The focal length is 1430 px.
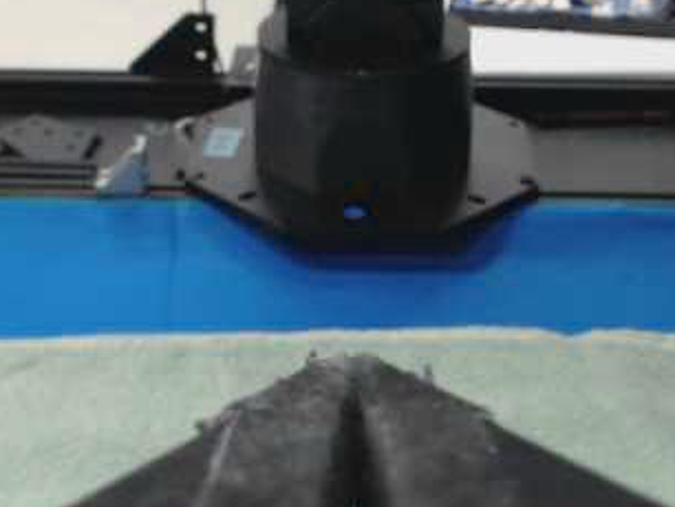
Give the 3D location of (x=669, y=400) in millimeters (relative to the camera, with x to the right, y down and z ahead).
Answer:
(126, 55, 540)

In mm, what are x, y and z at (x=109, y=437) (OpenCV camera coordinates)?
(-84, 68, 524)

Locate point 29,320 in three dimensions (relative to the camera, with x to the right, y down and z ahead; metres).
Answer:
(-0.127, 0.028, 0.591)

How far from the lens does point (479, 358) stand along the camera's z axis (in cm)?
56.0

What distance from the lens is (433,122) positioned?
2.057 feet

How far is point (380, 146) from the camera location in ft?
2.045

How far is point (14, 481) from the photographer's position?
506 mm

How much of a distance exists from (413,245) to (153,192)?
13.3 centimetres

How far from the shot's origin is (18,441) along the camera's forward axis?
0.526 meters

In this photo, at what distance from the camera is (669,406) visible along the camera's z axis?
536 millimetres

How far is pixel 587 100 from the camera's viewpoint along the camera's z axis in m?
0.758

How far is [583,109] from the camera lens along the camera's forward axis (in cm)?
76.0

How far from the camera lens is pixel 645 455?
0.511m
